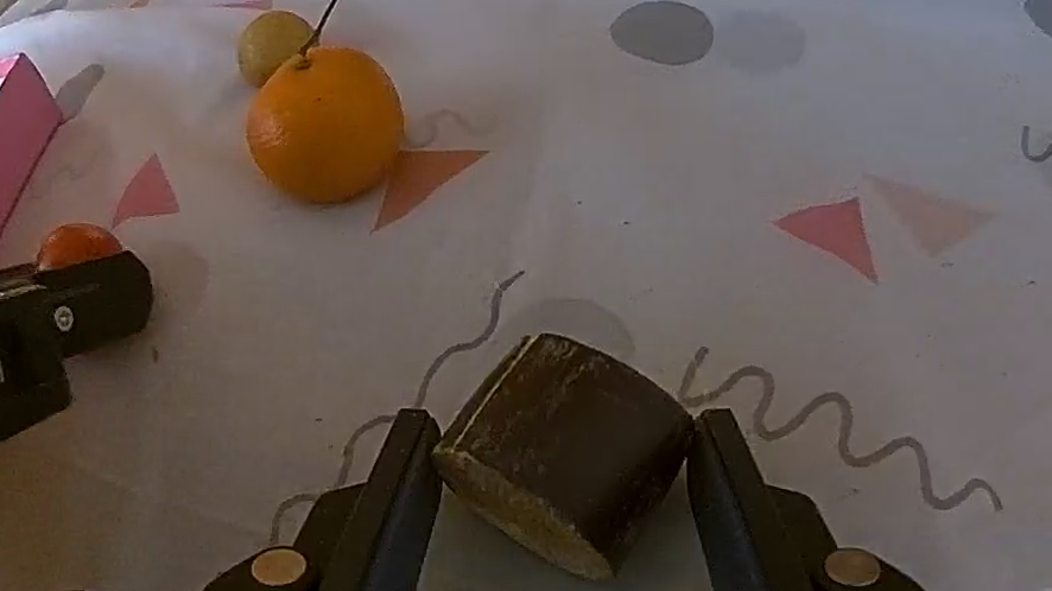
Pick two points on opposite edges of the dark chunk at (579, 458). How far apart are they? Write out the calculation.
Actual size ≈ 3.1 cm
Edges: (476, 391), (652, 506)
Size in pixels = √((652 - 476)² + (506 - 391)²) = 210 px
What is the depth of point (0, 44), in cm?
26.1
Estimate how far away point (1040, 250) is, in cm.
14.6
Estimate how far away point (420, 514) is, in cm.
9.7
